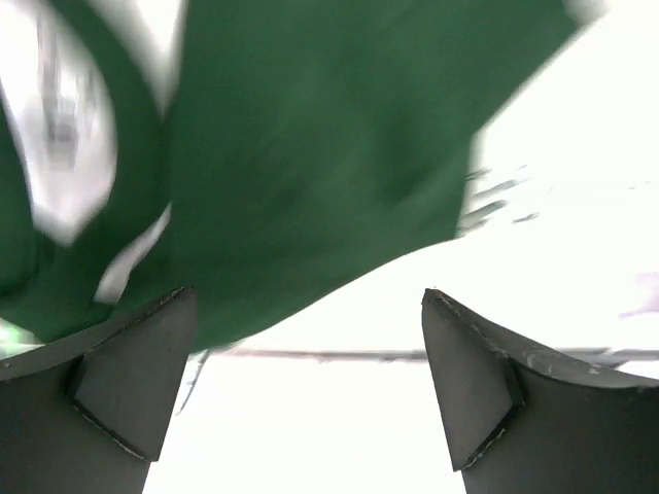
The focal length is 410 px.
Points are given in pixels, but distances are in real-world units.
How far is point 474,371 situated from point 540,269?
0.289 metres

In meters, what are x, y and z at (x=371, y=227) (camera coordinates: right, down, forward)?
(0.030, -0.011, 0.252)

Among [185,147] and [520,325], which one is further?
[520,325]

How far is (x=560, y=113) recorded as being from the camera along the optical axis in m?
0.230

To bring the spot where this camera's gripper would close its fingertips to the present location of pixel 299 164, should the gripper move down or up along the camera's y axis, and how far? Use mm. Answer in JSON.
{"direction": "up", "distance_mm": 59}

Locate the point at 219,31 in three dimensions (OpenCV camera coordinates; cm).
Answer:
(-4.1, -8.4, 16.0)

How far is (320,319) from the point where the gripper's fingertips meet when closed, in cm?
15.7

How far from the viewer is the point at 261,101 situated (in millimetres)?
183

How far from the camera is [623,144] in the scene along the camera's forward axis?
265mm

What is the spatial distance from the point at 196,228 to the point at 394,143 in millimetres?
116

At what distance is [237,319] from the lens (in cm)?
27.2

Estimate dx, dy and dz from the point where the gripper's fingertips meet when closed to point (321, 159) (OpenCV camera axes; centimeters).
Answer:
(0.4, -6.1, 6.2)

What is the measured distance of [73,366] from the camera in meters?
0.079

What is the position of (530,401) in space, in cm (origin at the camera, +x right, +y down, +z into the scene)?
(3.6, 2.8, 7.1)

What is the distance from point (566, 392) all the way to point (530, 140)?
216 mm

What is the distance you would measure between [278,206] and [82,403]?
155 mm

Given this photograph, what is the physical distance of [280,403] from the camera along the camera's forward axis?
0.369m

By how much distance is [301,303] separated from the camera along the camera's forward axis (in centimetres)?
28.1

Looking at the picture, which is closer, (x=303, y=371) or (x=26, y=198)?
(x=26, y=198)

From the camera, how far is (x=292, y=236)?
0.240 metres

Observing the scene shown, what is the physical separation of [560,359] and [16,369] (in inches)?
4.09

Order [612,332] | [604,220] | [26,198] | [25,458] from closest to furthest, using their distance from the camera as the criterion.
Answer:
1. [25,458]
2. [26,198]
3. [604,220]
4. [612,332]

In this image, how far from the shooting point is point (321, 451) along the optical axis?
0.478 metres

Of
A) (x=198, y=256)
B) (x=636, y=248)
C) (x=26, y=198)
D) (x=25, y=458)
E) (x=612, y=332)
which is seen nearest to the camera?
(x=25, y=458)

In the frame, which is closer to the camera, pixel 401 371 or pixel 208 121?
pixel 208 121

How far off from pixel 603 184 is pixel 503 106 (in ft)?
0.428

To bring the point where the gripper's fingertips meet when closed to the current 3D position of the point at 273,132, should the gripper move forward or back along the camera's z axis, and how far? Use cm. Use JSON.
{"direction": "forward", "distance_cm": 4.5}
